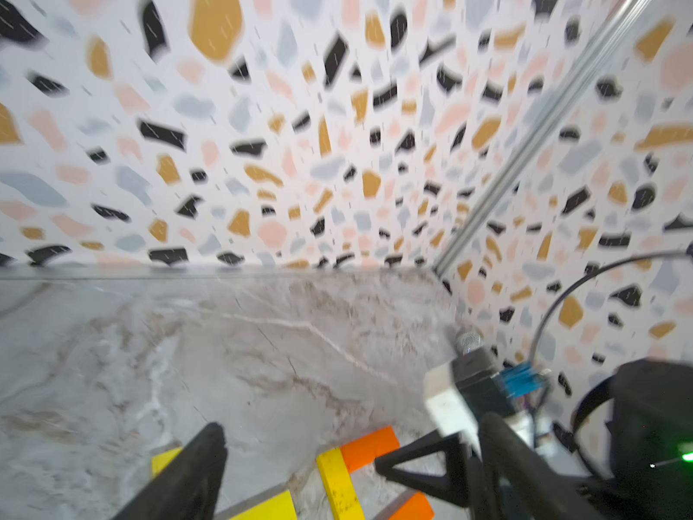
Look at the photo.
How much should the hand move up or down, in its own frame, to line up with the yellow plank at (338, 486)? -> Go 27.2 cm down.
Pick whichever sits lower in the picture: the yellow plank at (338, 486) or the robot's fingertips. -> The yellow plank at (338, 486) is lower in the picture.
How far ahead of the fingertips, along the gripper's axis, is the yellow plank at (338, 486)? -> 13.3 cm from the fingertips.
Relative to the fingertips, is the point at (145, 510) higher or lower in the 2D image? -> The point at (145, 510) is lower in the 2D image.
